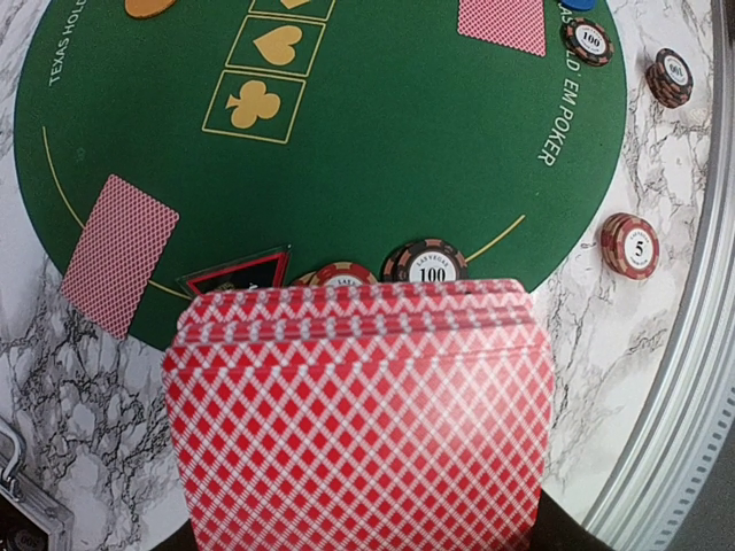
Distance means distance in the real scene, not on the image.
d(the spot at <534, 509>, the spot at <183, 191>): 22.7 centimetres.
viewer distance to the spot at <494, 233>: 21.6 centimetres.
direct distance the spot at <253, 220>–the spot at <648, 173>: 26.9 centimetres.
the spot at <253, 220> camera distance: 20.9 centimetres.
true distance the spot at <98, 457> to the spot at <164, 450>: 6.1 centimetres.
